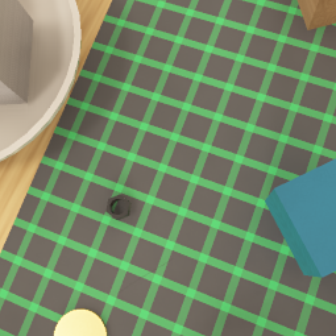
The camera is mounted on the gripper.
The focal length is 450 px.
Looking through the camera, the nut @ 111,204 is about 19.9 centimeters away.
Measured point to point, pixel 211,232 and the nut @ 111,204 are 4.5 centimeters apart.
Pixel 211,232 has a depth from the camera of 19.5 centimeters.
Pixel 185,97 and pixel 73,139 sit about 5.6 centimeters from each other.
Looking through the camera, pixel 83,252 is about 20.0 centimeters away.
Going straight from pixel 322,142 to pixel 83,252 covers 11.5 centimeters.
